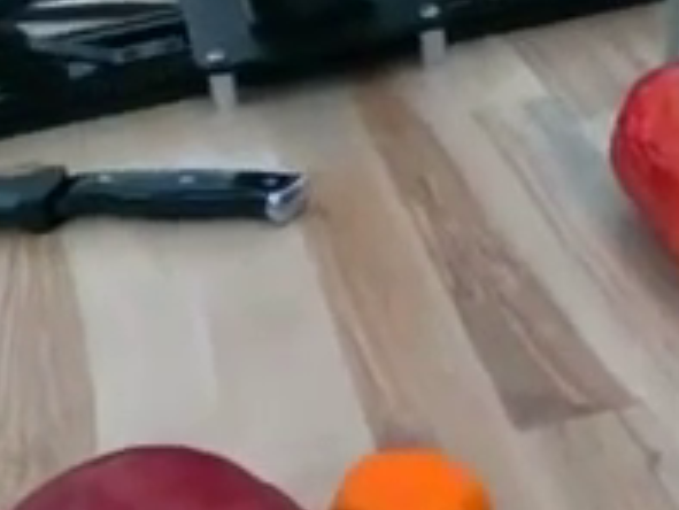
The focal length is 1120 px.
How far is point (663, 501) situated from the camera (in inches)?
12.32

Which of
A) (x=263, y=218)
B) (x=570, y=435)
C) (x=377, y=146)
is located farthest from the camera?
(x=377, y=146)

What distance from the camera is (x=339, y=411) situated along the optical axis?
1.190ft

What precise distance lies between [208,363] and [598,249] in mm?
151

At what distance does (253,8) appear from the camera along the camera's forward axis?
1.906 feet

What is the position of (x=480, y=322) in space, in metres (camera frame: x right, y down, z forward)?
(0.049, 0.024, 0.394)

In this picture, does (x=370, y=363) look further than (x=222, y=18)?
No

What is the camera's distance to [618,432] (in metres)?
0.338

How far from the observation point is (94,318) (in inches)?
16.71

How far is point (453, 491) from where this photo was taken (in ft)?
0.942

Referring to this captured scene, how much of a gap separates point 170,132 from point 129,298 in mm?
135

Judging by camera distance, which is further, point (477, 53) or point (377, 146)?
point (477, 53)

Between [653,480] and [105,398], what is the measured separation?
18.4cm

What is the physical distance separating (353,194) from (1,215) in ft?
0.491

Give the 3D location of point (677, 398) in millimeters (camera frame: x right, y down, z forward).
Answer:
(106, 45, 348)

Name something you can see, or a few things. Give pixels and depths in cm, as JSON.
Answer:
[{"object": "black knife", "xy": [87, 194], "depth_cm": 48.6}]

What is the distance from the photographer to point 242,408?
1.215 ft

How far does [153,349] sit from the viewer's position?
405 mm
